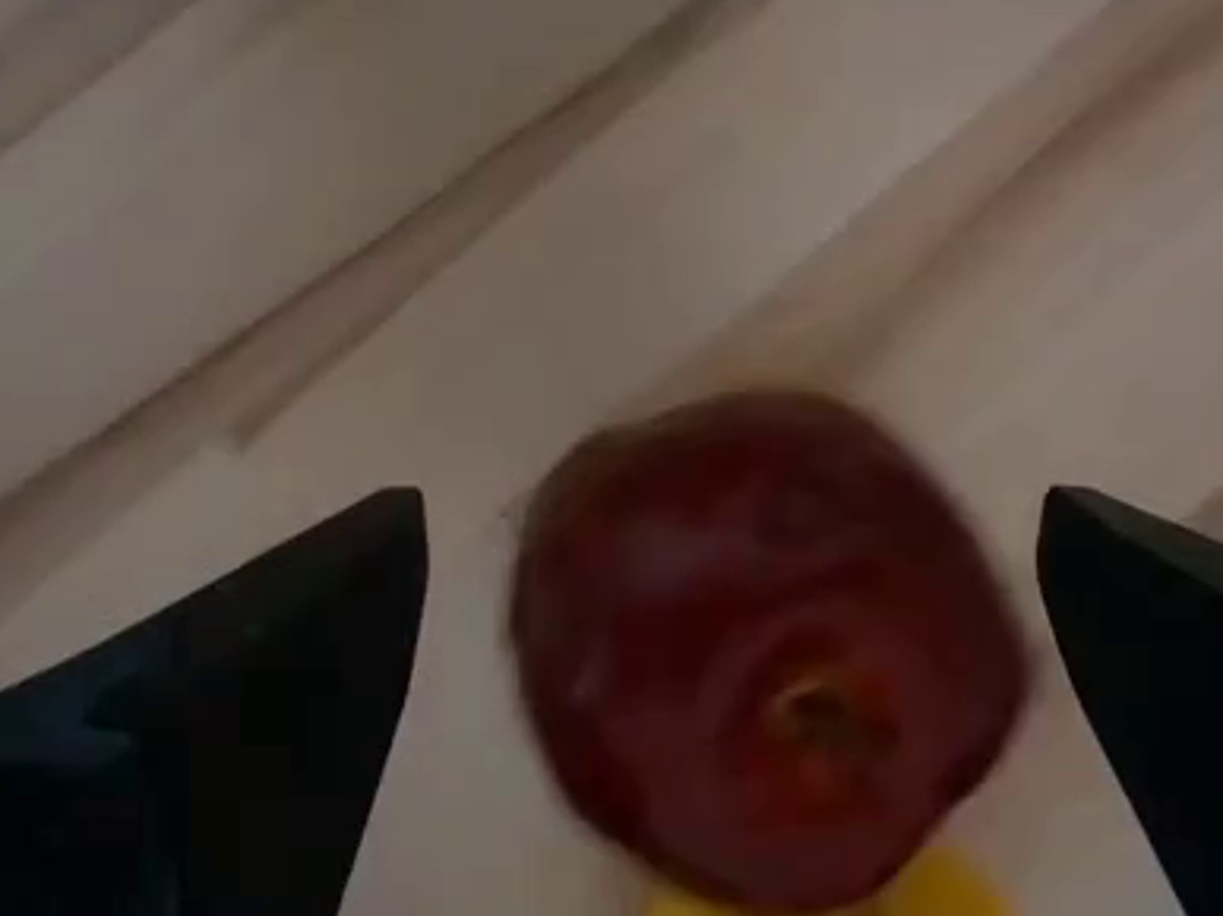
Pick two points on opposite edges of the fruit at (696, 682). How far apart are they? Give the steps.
Actual span: about 6.4 cm
Endpoints: (547, 757), (974, 544)
Apparent span = sqrt((974 - 547)^2 + (757 - 544)^2) = 477 px
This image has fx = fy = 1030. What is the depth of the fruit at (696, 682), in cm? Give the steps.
Distance from the camera = focal length * actual span / apparent span = 1030 * 6.4 / 477 = 13.8 cm
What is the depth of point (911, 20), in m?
0.200
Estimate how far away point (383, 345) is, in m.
0.200
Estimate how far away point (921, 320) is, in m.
0.206
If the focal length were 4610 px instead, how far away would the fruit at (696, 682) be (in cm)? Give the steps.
Distance from the camera = focal length * actual span / apparent span = 4610 * 6.4 / 477 = 61.9 cm
